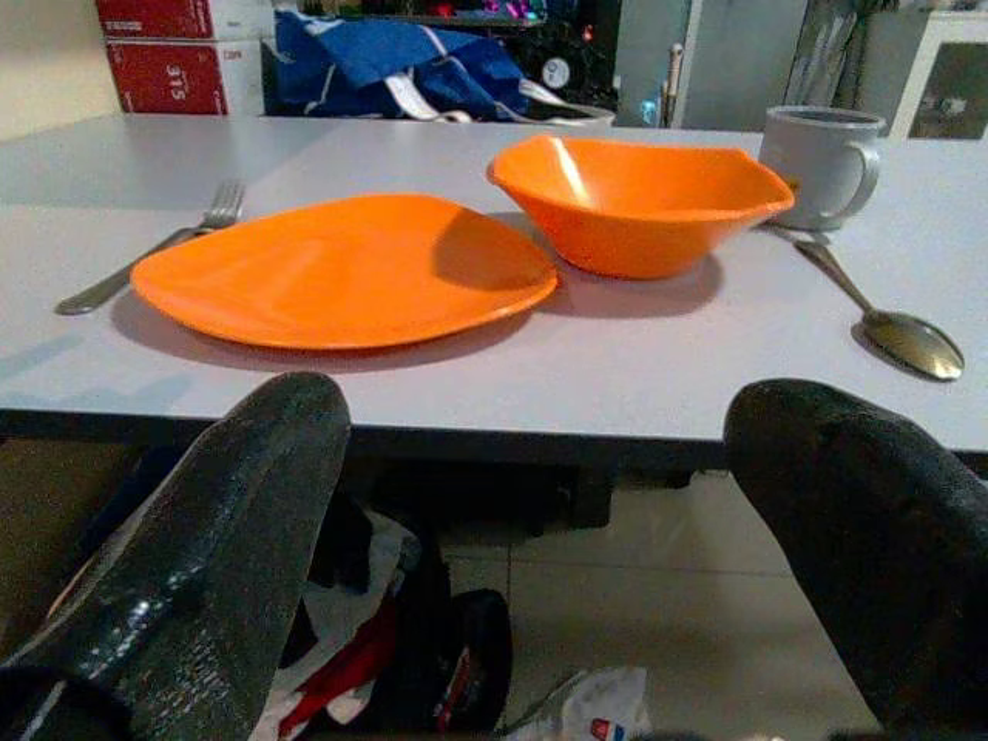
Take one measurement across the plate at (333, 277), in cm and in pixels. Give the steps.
Physical span ≈ 20.5 cm
Edges: (156, 307), (535, 244)
Span in pixels = √((535 - 156)² + (307 - 244)²) = 384 px
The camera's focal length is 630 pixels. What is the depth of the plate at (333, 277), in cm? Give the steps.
Depth = focal length · physical span / span in pixels = 630 · 20.5 / 384 = 33.6 cm
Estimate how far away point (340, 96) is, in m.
0.92
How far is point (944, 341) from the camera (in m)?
0.30
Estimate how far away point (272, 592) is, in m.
0.07
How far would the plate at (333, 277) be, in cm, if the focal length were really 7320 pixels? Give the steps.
Depth = focal length · physical span / span in pixels = 7320 · 20.5 / 384 = 390.8 cm
